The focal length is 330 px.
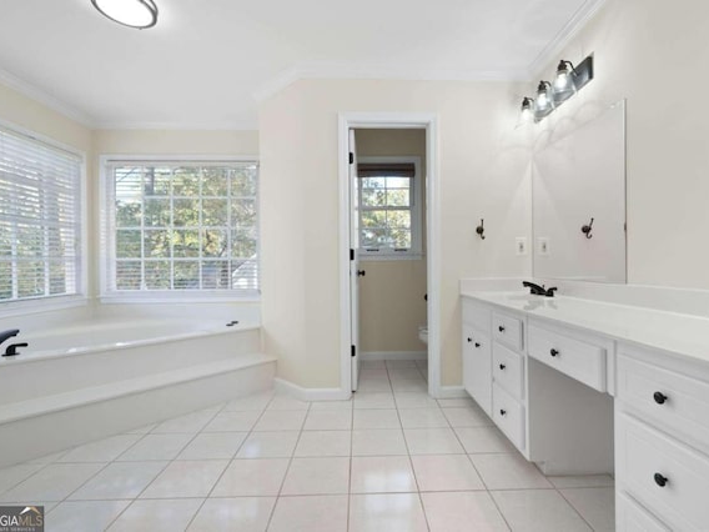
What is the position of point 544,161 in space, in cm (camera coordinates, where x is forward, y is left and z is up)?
(219, -131, 71)

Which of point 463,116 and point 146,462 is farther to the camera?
point 463,116

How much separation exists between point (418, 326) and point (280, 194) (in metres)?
1.90

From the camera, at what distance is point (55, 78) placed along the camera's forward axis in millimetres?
2532

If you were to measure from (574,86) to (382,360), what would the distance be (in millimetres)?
2704

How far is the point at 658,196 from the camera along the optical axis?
1.37m

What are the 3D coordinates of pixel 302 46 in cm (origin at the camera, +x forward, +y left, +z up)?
(214, 33, 143)

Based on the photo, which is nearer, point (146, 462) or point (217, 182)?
point (146, 462)

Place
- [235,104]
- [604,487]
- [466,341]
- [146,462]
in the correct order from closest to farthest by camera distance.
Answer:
[604,487], [146,462], [466,341], [235,104]

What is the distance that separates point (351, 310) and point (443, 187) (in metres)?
1.13

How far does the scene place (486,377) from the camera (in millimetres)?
1912

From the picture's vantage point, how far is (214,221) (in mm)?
3307

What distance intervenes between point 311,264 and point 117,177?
239cm

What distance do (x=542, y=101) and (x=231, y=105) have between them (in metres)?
2.48

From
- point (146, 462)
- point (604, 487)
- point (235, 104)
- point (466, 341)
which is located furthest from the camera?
point (235, 104)

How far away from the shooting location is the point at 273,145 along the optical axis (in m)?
2.54

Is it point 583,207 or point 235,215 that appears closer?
point 583,207

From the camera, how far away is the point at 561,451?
4.87 feet

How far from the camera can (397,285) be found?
11.1ft

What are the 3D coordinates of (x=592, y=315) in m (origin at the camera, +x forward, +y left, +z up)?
(1.37, -1.03, -0.21)

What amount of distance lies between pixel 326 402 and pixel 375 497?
3.27 feet

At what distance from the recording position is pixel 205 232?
330 cm

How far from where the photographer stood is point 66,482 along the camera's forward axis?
1559 mm
